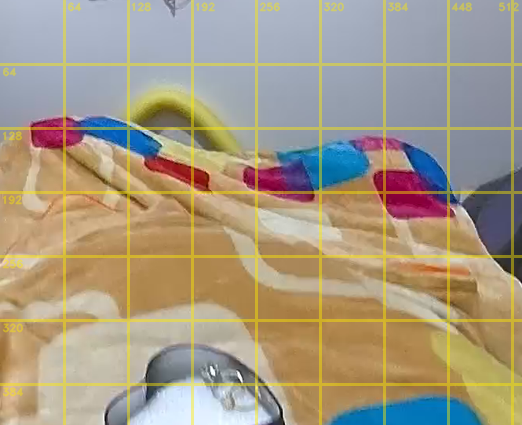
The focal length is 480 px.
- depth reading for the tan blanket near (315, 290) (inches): 15.9
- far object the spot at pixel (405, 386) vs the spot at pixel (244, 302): spot at pixel (244, 302)
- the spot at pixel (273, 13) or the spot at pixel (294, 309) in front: spot at pixel (294, 309)
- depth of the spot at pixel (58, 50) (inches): 56.4
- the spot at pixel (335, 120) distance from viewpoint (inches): 58.8
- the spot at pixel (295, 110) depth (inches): 58.7
